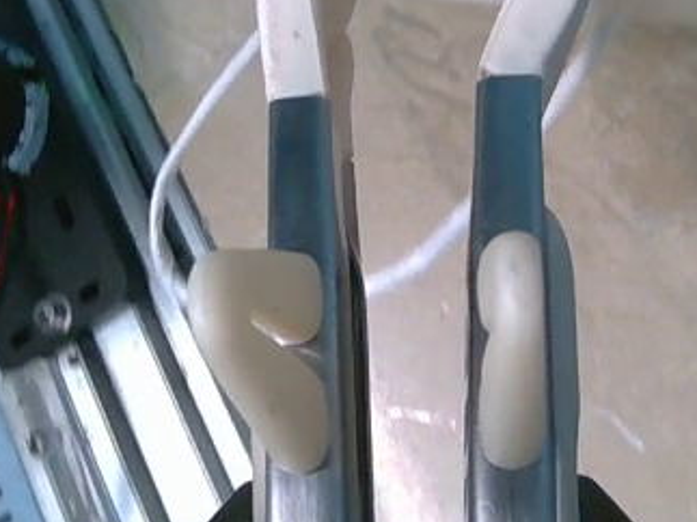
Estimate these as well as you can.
Input: Compute the depth of point column 372, row 83 in camera coordinates.
Output: 30.4cm
Input: At what distance from the camera does point column 411, row 313 appear?
Output: 28.9cm
Input: Compute the depth of point column 78, row 471 in camera coordinates.
Output: 32.9cm
Input: How far away from the viewer does point column 367, row 31 sit?
Output: 30.7cm
Input: Please give distance of point column 354, row 499 from point column 367, row 31.
Output: 24.8cm
